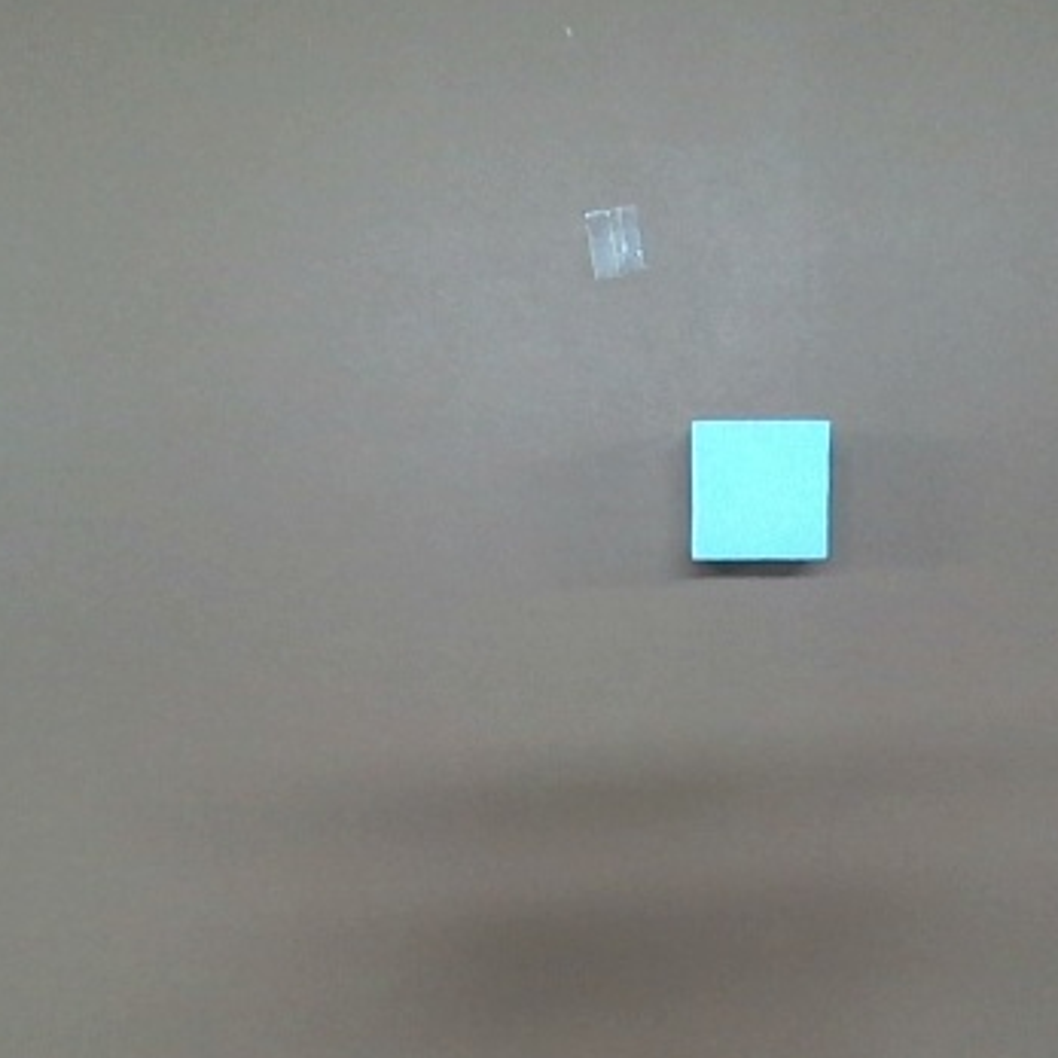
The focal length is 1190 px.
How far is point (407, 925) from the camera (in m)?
0.609
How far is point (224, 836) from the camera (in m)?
0.602
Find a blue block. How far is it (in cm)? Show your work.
Location: (757, 468)
Endpoints: (762, 422), (762, 559)
Size in pixels = 559 - 422 = 137 px
Actual size ≈ 6.0 cm
Depth = focal length * actual size / size in pixels = 1190 * 6.0 / 137 = 52.1 cm
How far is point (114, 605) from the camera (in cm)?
58.0
